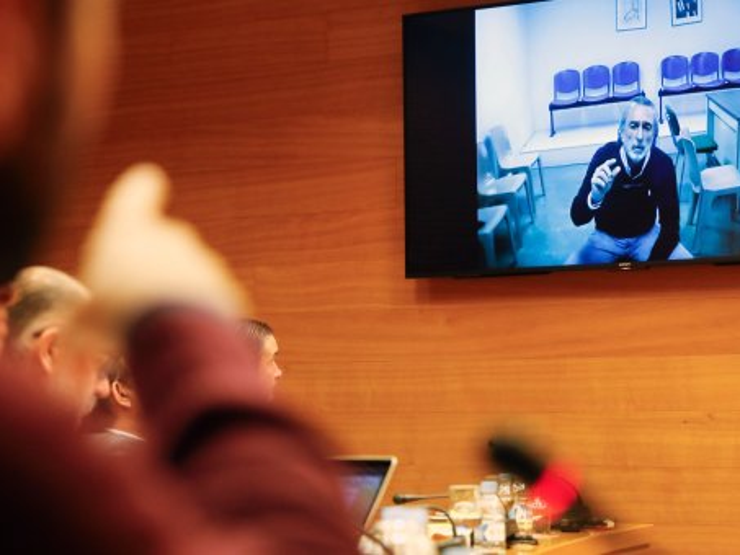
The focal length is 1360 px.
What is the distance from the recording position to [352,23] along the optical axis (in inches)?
222

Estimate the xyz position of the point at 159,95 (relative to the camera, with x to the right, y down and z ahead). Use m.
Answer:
(-0.93, -0.80, 6.00)

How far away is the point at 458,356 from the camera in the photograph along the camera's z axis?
535 centimetres

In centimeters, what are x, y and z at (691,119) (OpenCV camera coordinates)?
(118, -58, 500)

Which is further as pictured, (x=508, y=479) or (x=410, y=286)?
(x=410, y=286)

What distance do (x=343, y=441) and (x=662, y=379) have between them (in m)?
1.30

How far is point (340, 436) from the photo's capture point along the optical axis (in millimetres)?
5500

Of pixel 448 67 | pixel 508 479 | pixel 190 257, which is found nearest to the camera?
pixel 190 257

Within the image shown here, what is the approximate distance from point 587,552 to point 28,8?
13.1 feet

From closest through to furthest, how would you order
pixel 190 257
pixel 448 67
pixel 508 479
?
pixel 190 257 → pixel 508 479 → pixel 448 67

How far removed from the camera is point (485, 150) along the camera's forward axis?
530cm

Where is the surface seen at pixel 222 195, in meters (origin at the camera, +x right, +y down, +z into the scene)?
(-0.63, -0.35, 5.84)

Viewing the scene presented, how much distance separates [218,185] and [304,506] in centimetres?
545

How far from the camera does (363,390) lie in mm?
5480

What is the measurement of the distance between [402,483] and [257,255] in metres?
1.15

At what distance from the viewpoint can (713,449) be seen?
4.94 m

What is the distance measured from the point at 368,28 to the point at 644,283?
155 centimetres

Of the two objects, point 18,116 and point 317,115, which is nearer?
point 18,116

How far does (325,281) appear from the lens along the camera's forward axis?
18.3 ft

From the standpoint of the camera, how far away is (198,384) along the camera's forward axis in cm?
50

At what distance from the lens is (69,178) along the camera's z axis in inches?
14.9

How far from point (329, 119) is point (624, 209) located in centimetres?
131
